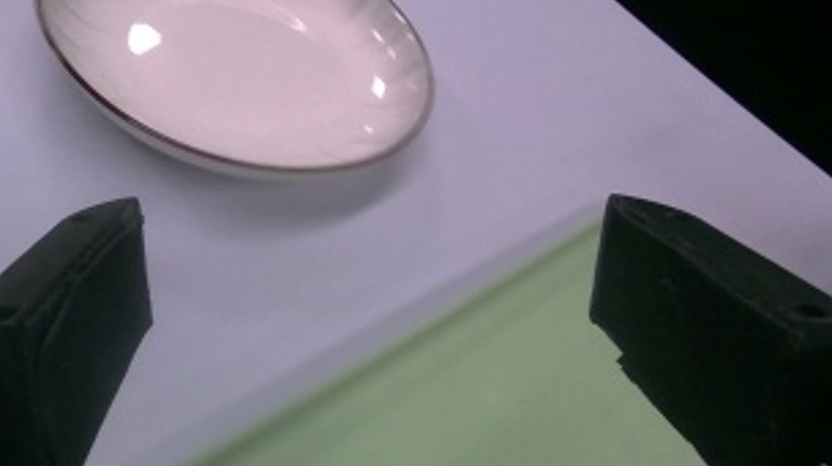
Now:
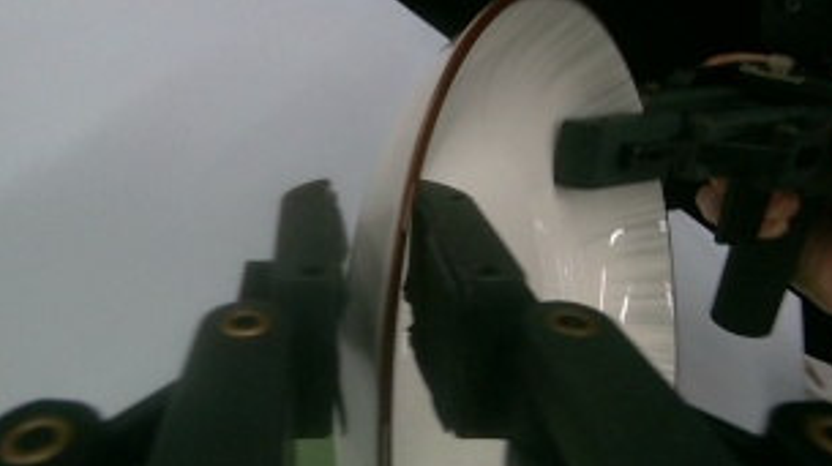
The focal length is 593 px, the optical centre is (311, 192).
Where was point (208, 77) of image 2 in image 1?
[513, 62]
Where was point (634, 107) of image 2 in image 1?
moved
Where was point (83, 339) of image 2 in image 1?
[429, 205]
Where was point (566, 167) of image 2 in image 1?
moved
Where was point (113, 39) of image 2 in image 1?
[444, 20]
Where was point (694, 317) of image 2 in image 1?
out of view
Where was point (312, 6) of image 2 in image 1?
[594, 32]
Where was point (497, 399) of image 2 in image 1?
on the gripper
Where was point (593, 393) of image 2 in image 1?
on the gripper
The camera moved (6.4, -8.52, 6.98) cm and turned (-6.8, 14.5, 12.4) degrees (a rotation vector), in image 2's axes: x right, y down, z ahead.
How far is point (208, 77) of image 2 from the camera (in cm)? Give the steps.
In image 1: (513, 62)
Lens distortion: small
Without the rotation = (513, 62) rotated by (6.8, -14.5, -12.4) degrees = (322, -31)
Disparity in x = 322 - 208 = 114 px
Pixels from centre = 322 - 311 = 11 px
Depth = (focal length * move right - pixels from centre * move ahead) / disparity = (593 * 6.4 - 11 * 6.98) / 114 = (3795.2 - 76.78) / 114 = 3718.42 / 114 = 32.6 cm
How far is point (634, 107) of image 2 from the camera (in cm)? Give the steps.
In image 1: it moved, so can't triangulate
Depth by eye ~ 20.2 cm
